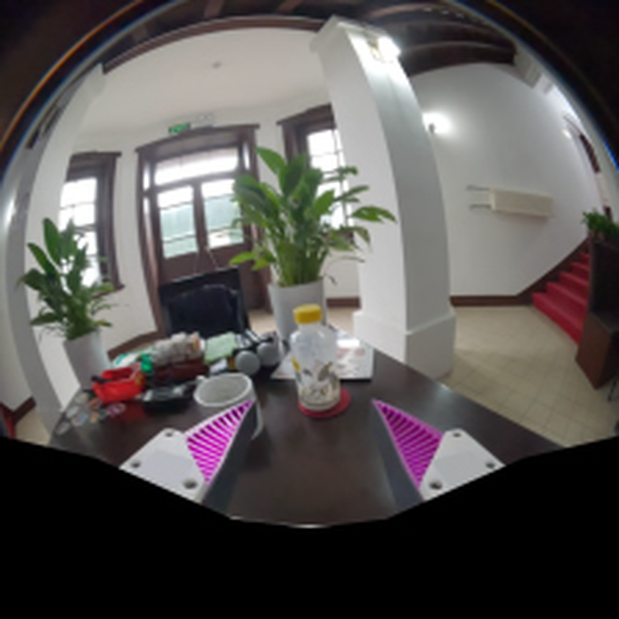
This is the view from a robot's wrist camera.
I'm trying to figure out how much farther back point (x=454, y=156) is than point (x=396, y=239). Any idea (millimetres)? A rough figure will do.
1046 mm

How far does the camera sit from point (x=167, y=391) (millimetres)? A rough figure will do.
425 mm

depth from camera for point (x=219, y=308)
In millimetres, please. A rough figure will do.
984 mm

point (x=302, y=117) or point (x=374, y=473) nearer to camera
Point (x=374, y=473)

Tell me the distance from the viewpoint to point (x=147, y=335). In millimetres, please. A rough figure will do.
2923 mm

